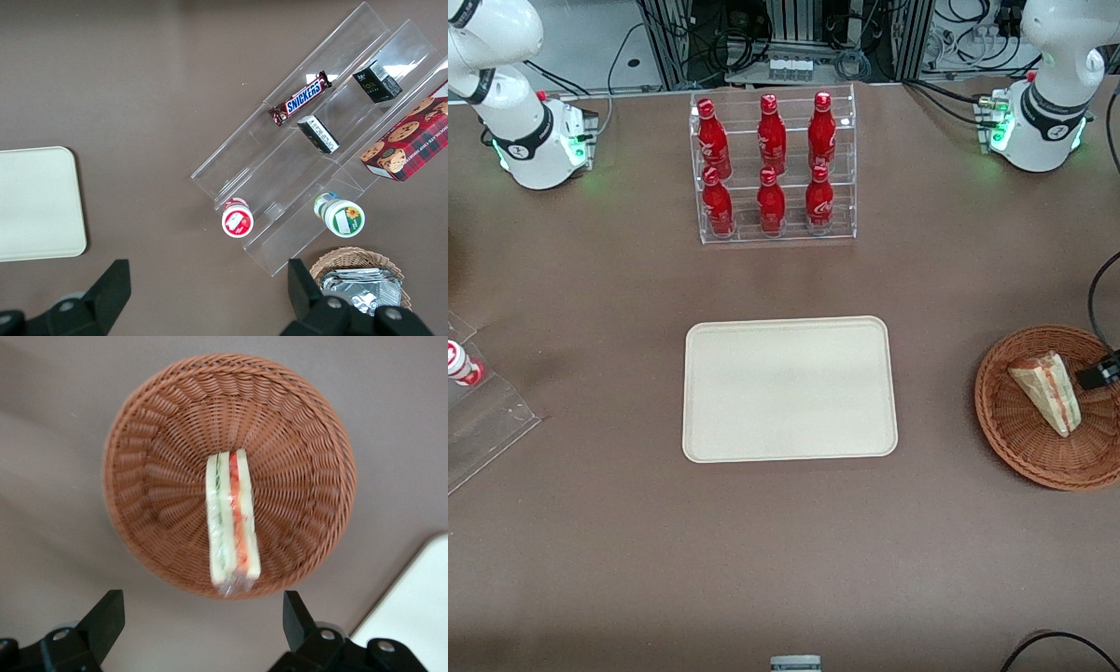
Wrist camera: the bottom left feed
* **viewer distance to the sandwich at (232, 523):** 282mm
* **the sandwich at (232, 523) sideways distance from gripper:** 20mm to the right
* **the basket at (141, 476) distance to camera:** 353mm
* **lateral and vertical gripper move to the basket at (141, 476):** 97mm to the left and 61mm up
